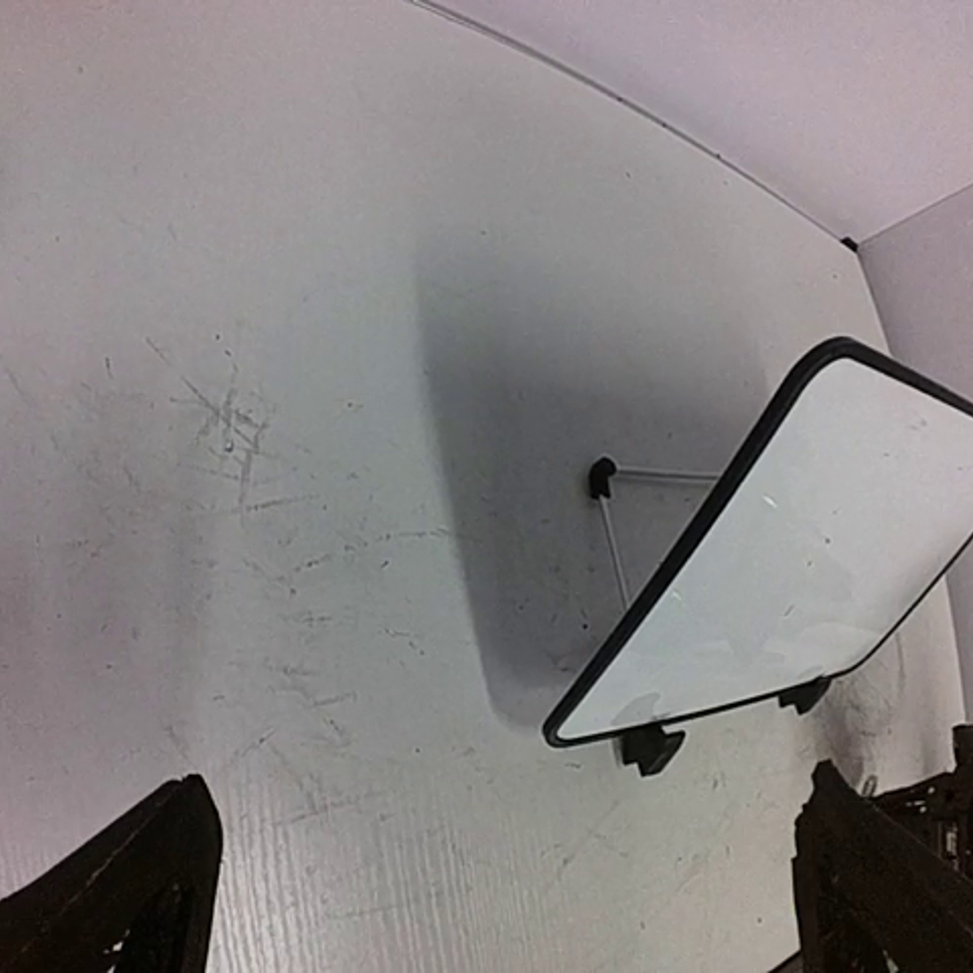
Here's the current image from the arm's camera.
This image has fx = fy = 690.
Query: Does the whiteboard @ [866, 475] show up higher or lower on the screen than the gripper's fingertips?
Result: higher
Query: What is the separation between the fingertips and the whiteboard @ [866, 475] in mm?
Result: 218 mm
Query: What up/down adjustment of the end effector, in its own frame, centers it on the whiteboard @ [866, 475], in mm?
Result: down 21 mm
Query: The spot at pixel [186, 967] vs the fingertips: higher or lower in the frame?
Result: lower
